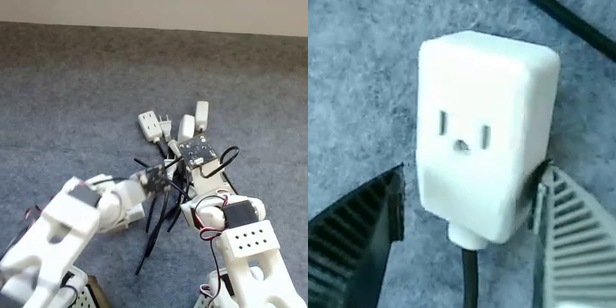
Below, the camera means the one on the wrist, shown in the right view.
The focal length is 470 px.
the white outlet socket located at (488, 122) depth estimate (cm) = 11
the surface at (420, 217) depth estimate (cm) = 15
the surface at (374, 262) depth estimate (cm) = 11
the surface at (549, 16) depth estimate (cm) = 13
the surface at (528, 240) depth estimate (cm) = 15
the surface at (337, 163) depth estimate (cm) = 15
